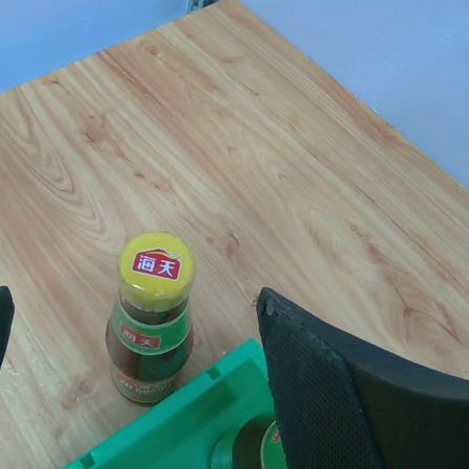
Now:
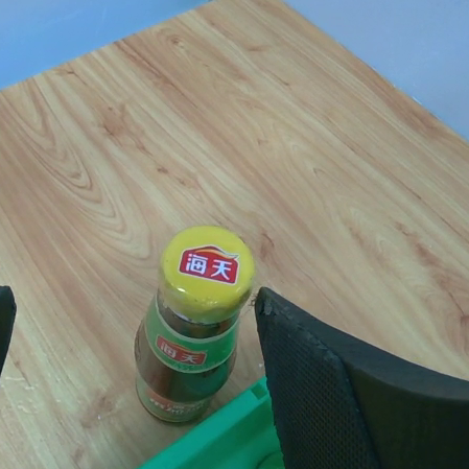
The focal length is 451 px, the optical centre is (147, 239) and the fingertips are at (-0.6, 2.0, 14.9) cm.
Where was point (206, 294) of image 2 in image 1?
[154, 288]
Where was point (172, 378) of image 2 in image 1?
[137, 361]
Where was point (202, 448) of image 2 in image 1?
[164, 421]
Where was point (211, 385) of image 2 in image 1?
[171, 367]
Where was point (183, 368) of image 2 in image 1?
[143, 350]
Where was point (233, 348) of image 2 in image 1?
[187, 334]
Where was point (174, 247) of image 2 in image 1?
[130, 249]
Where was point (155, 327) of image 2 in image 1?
[118, 316]
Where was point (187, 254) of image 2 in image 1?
[139, 255]
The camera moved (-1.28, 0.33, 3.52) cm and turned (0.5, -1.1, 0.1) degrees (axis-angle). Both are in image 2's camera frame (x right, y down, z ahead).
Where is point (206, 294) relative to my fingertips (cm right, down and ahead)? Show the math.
Match in image 1: (154, 288)
Lens distortion: small
With the camera's turn undone = (154, 288) rotated by (-0.5, 1.1, -0.1) degrees = (163, 292)
Disparity in x = 163 - 206 = -43 px
Pixels from centre = 163 - 147 = 16 px
Depth = (focal length · move right - pixels from centre · move ahead) / disparity = (451 · (-1.28) - 16 · 3.52) / (-43) = (-577.28 - 56.32) / (-43) = -633.6 / (-43) = 14.7 cm
Right of the camera = (x - centre x) · depth / focal length = (206 - 147) · 14.7 / 451 = 1.9 cm
Down from the camera = (y - centre y) · depth / focal length = (294 - 239) · 14.7 / 451 = 1.8 cm
From the fingertips = (right, down, depth) - fingertips = (1.9, 1.8, 14.7) - (-0.6, 2.0, 14.9) = (2.5, -0.2, -0.2) cm
Is that point where the fingertips would close? maybe
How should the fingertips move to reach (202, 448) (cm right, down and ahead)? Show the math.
Match in image 1: (164, 421)
Lens distortion: small
With the camera's turn undone = (164, 421) rotated by (-0.5, 1.1, -0.1) degrees = (173, 426)
Disparity in x = 173 - 202 = -29 px
Pixels from centre = 173 - 147 = 26 px
Depth = (focal length · move right - pixels from centre · move ahead) / disparity = (451 · (-1.28) - 26 · 3.52) / (-29) = (-577.28 - 91.52) / (-29) = -668.8 / (-29) = 23.1 cm
Right of the camera = (x - centre x) · depth / focal length = (202 - 147) · 23.1 / 451 = 2.8 cm
Down from the camera = (y - centre y) · depth / focal length = (448 - 239) · 23.1 / 451 = 10.7 cm
From the fingertips = (right, down, depth) - fingertips = (2.8, 10.7, 23.1) - (-0.6, 2.0, 14.9) = (3.4, 8.7, 8.2) cm
Is that point where the fingertips would close? no
